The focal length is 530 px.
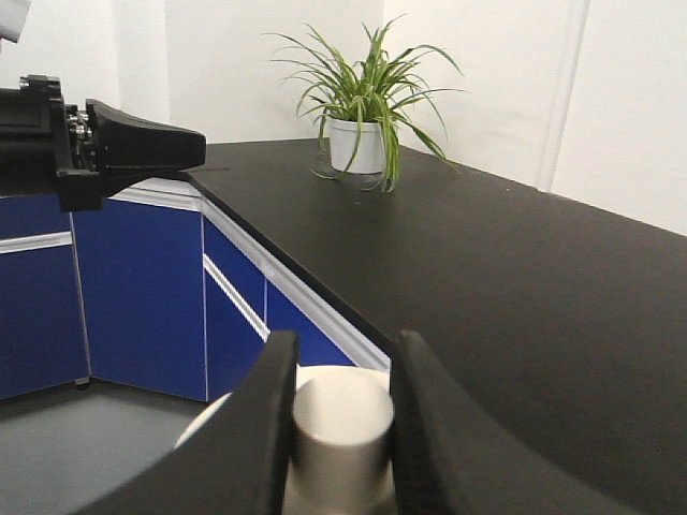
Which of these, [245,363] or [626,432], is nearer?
[626,432]

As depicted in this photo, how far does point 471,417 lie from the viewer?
0.275 feet

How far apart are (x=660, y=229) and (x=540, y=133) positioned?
369 millimetres

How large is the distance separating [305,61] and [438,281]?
1.112m

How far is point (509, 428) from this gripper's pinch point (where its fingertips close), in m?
0.436

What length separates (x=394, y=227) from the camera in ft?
3.278

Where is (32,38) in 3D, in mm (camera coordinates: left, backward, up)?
(1093, -1867, 711)

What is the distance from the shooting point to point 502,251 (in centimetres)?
92.2

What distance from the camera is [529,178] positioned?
136.4 cm

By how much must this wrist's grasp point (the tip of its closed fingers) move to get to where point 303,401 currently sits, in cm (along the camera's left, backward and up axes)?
(0.9, 0.1, -0.7)

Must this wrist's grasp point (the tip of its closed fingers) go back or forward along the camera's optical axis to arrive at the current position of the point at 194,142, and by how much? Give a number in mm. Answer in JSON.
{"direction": "forward", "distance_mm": 247}

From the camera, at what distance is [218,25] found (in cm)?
150.0

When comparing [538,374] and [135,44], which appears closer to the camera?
[538,374]

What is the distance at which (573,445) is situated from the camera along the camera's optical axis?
483 millimetres

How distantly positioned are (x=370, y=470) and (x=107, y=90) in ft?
7.352

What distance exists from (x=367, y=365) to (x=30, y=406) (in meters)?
1.424

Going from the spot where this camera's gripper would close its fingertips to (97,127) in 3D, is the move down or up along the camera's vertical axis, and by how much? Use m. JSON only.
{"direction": "up", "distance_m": 0.099}

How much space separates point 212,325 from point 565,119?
3.365 feet

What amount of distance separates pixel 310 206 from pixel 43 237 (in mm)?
811

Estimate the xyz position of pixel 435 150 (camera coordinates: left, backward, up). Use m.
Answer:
(-0.261, -1.508, 0.255)

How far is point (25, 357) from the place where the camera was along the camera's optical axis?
151.0 cm

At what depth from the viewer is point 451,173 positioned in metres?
1.440

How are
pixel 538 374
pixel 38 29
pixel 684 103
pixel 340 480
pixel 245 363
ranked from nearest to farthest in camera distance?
pixel 340 480
pixel 538 374
pixel 684 103
pixel 245 363
pixel 38 29

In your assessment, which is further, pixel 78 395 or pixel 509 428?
pixel 78 395

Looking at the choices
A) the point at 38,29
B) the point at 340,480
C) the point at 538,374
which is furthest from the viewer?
the point at 38,29

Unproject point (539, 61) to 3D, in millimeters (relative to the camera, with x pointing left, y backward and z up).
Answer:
(-474, -1289, 433)

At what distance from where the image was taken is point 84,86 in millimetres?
2010
